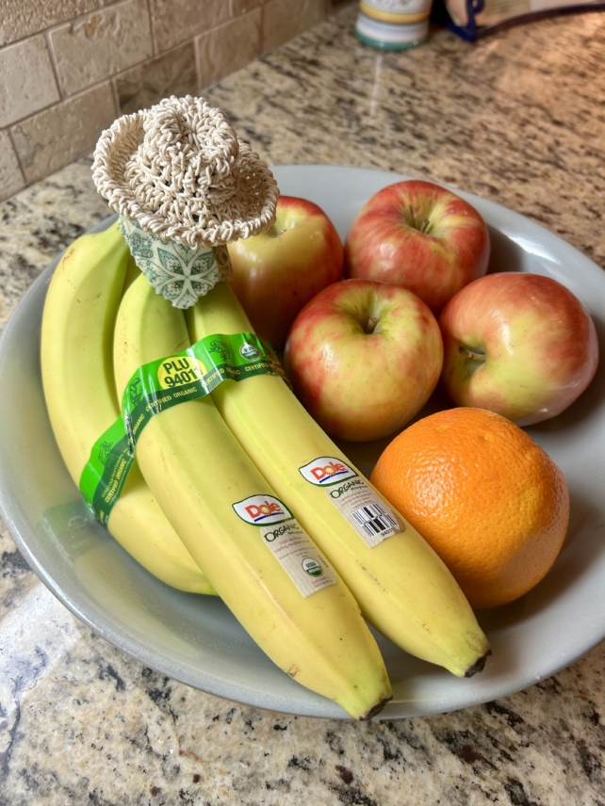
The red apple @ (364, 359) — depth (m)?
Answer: ~0.387 m
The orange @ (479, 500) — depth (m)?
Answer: ~0.328 m
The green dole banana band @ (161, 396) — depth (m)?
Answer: ~0.345 m
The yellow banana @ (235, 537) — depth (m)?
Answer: ~0.309 m
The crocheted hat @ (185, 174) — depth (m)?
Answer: ~0.342 m
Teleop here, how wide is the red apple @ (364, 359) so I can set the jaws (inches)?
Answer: ~3.0 in
